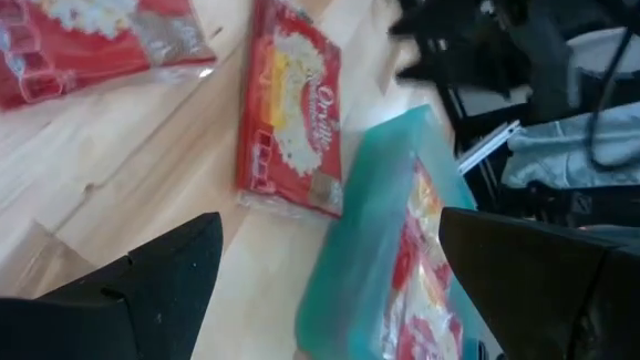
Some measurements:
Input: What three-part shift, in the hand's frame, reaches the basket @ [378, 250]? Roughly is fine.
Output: Should be 0.05 metres right, 0.09 metres down and 0.12 metres forward.
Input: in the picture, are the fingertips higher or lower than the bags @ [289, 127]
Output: In the picture, the fingertips appear lower than the bags @ [289, 127].
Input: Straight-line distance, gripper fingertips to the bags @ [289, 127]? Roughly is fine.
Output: 0.16 metres, roughly.
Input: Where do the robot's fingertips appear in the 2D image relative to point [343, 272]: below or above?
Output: In the 2D image, the robot's fingertips are above point [343, 272].
